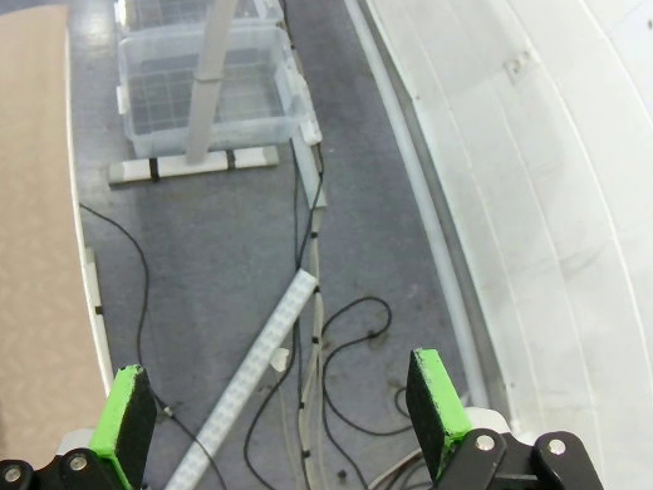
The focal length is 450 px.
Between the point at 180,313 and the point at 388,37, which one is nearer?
the point at 180,313

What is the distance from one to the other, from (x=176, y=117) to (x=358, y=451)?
1107mm

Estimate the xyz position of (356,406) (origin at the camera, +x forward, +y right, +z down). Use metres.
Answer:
(1.218, 0.085, 0.448)

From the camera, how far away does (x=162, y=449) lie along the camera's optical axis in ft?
3.36

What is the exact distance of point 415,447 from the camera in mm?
1237

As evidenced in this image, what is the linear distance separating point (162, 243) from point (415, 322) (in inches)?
30.34

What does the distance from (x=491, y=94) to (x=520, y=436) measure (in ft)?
3.26

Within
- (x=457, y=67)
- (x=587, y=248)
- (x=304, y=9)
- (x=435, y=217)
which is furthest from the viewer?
(x=304, y=9)

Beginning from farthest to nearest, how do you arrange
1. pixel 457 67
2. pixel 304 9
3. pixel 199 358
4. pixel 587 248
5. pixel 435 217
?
pixel 304 9 > pixel 435 217 > pixel 457 67 > pixel 199 358 > pixel 587 248

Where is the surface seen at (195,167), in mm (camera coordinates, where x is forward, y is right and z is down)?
(1259, -374, -223)

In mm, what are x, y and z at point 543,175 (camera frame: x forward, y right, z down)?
(1068, 553, -178)

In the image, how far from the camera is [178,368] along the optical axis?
43.21 inches

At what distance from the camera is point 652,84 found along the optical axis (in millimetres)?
720

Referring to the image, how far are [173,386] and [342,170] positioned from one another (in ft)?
2.68

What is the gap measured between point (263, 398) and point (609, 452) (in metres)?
0.93

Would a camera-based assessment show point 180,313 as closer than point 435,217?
Yes

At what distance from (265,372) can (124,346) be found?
1.231 ft

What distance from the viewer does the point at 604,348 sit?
946 mm

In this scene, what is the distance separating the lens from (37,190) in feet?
1.01

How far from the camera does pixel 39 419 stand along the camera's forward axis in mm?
262

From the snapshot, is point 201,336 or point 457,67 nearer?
point 201,336

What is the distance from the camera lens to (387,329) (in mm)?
1316

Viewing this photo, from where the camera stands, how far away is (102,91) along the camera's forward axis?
1263 millimetres
